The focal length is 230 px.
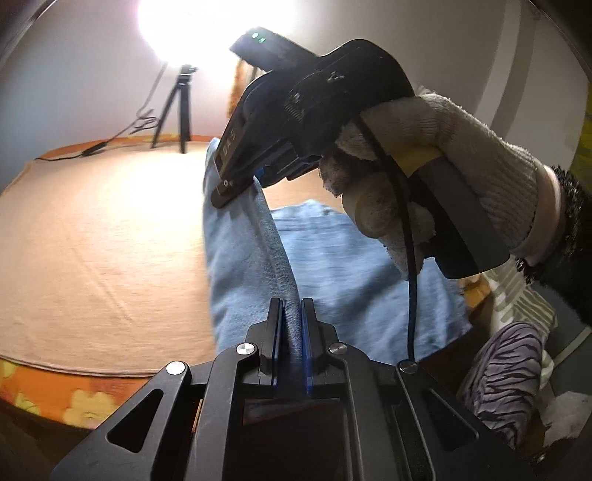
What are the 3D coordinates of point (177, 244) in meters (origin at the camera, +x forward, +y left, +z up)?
(0.234, 0.131, 0.002)

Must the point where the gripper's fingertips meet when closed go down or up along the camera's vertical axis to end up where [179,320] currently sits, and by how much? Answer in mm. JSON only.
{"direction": "down", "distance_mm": 29}

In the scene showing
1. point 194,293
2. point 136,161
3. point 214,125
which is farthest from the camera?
point 214,125

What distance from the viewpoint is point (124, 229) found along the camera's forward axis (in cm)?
22.1

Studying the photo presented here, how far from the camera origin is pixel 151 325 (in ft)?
0.514

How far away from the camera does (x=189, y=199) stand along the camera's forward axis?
0.304 meters

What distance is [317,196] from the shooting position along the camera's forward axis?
0.429 metres

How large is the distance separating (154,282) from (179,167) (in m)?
0.270

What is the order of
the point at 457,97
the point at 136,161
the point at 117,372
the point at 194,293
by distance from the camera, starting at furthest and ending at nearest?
the point at 457,97 > the point at 136,161 > the point at 194,293 > the point at 117,372

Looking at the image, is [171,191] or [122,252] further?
[171,191]

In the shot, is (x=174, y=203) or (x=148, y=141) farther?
(x=148, y=141)

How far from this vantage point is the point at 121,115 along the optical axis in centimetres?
38.4

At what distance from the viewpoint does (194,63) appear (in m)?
0.368

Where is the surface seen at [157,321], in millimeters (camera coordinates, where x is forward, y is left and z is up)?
(161, 116, -64)

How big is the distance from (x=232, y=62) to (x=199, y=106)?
13.9cm

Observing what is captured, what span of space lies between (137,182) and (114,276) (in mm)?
200

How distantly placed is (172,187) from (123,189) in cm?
8.4

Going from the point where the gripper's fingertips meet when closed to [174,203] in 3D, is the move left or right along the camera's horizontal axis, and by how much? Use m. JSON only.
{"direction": "left", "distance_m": 0.168}

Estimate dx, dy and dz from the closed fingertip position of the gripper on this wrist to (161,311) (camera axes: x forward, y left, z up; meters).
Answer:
(0.039, 0.115, -0.022)

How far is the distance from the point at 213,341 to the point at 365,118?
18.2 cm

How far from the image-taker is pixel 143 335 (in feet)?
0.484

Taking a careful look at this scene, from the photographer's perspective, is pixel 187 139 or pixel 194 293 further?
pixel 187 139

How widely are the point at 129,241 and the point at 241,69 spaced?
0.469 meters

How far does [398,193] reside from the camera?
8.7 centimetres

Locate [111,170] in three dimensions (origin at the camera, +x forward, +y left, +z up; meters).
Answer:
(0.303, 0.335, 0.140)

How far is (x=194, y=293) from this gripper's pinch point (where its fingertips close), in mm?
113

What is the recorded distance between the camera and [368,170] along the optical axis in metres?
0.095
